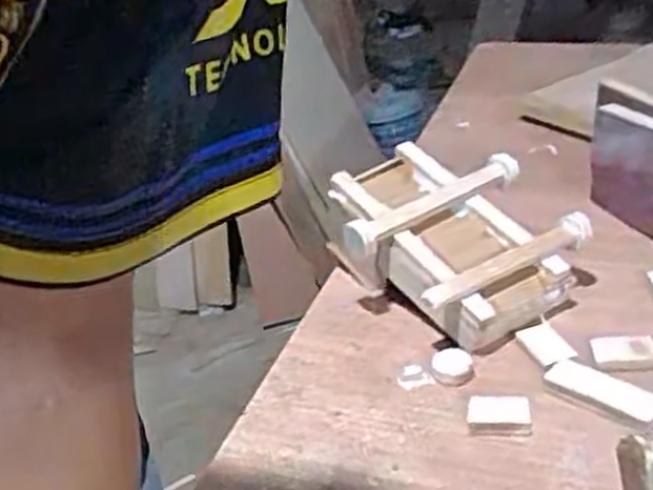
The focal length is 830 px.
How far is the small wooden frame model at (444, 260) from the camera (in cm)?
69.2
